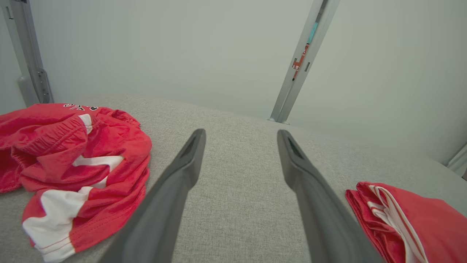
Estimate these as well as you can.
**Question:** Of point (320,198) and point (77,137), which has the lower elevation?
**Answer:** point (77,137)

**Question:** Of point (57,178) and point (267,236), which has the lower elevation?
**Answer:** point (267,236)

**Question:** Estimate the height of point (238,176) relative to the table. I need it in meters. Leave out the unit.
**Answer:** 0.000

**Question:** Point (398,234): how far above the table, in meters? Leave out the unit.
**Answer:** 0.021

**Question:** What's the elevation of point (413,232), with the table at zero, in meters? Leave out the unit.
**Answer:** 0.034

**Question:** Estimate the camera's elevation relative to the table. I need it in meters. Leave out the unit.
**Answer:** 0.190

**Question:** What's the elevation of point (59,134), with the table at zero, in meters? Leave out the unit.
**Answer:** 0.063

